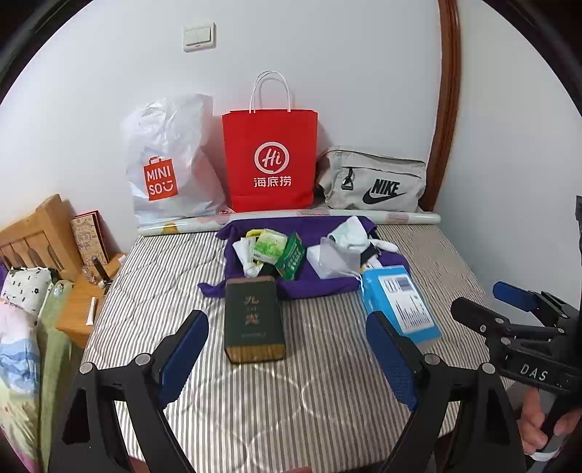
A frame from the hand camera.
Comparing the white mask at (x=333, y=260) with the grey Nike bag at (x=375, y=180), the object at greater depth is the grey Nike bag.
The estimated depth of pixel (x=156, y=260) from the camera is 45.6 centimeters.
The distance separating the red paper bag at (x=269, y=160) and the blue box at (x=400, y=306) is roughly 43.3 centimeters.
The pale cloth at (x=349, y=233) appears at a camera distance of 47.3 centimeters.
